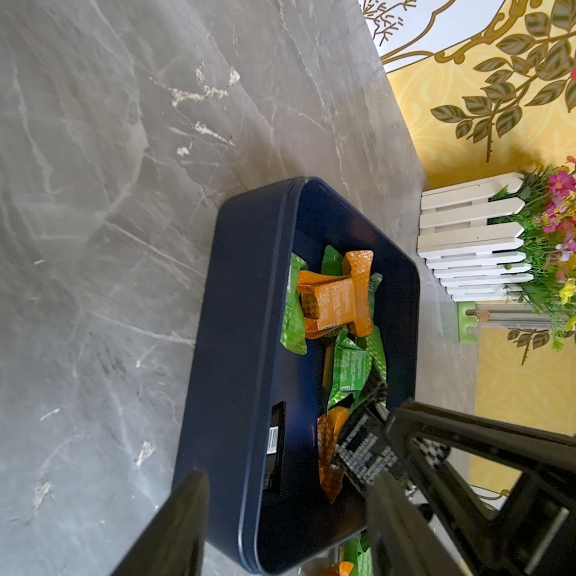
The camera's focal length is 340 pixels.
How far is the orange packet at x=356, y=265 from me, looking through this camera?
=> 0.281 m
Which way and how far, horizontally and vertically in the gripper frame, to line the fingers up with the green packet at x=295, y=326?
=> 0.009 m right; 0.035 m down
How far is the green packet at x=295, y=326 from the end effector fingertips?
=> 0.145 m
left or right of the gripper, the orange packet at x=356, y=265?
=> Right
